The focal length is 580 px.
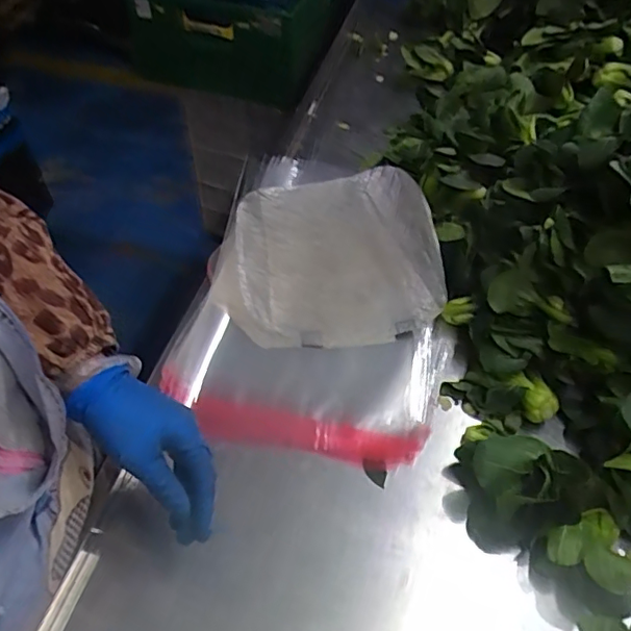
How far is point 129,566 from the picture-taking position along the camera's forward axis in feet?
1.616

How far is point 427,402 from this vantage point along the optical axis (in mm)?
587

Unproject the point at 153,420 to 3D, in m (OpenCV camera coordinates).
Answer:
(-0.113, 0.073, 0.405)

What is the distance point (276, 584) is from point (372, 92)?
0.758 metres

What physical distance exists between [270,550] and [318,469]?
83mm

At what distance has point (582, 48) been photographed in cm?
86.1

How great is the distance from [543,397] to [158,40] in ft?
3.632

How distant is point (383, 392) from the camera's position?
1.930 feet

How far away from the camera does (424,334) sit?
25.15 inches

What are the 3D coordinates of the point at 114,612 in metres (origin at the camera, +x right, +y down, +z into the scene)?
(-0.164, 0.241, 0.472)

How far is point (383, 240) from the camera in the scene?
0.708 m

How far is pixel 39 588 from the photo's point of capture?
15.45 inches

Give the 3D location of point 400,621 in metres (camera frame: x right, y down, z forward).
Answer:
(0.068, 0.244, 0.465)

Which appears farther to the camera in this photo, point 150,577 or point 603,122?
point 603,122

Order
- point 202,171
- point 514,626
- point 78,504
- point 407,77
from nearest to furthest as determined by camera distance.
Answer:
point 78,504
point 514,626
point 407,77
point 202,171

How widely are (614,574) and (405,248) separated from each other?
0.387m

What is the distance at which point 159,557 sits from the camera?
0.498 metres

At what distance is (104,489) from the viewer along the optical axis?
0.515 meters

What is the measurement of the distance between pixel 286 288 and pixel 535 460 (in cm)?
31.5

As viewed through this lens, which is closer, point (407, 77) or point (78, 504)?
point (78, 504)

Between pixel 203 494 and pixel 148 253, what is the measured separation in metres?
1.534

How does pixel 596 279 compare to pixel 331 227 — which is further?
pixel 331 227

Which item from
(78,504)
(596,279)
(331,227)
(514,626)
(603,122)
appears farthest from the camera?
(331,227)
